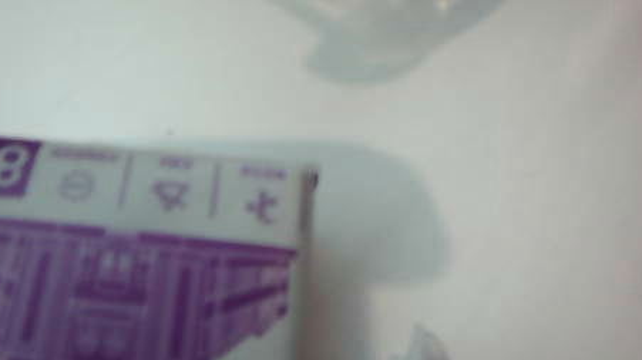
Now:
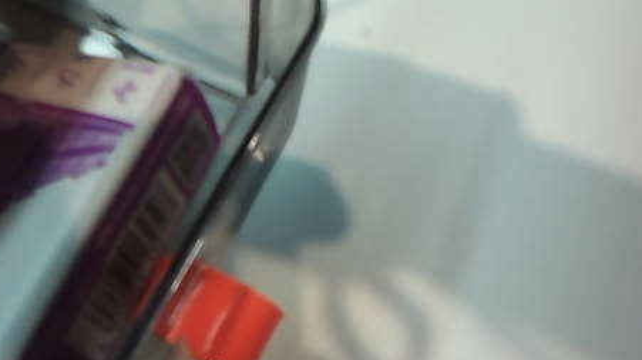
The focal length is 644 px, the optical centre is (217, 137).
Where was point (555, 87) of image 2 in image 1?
out of view
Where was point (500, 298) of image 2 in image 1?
out of view
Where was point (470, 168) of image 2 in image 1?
out of view
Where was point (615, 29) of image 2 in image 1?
out of view
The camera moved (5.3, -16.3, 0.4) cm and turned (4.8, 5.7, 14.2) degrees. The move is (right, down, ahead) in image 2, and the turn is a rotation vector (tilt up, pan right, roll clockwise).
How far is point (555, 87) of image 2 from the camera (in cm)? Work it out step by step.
Match in image 1: out of view, so can't triangulate
Estimated depth ≈ 22.6 cm
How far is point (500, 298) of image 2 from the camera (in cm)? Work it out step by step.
Match in image 1: out of view, so can't triangulate
Estimated depth ≈ 19.2 cm
